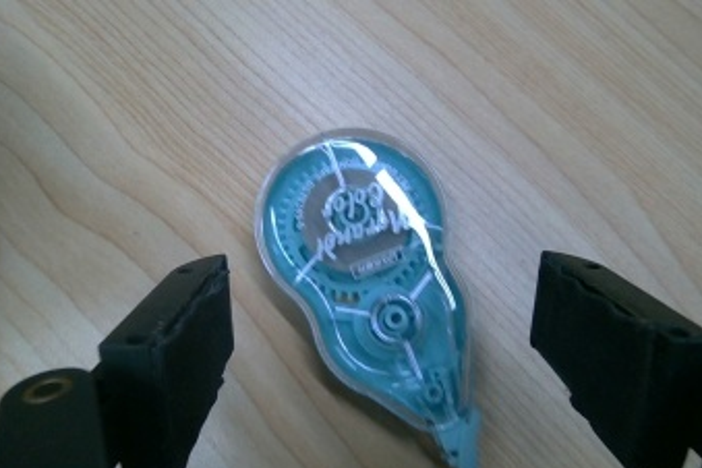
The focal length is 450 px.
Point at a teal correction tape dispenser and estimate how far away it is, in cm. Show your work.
Position in the image: (351, 208)
Endpoints: (311, 323), (459, 290)
Apparent size = √((459 − 311)² + (323 − 290)²) = 152 px
Actual size ≈ 3.9 cm
Distance = focal length × actual size / apparent size = 450 × 3.9 / 152 = 11.5 cm
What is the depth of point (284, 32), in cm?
14.6
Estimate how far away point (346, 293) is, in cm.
11.6
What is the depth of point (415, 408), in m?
0.11
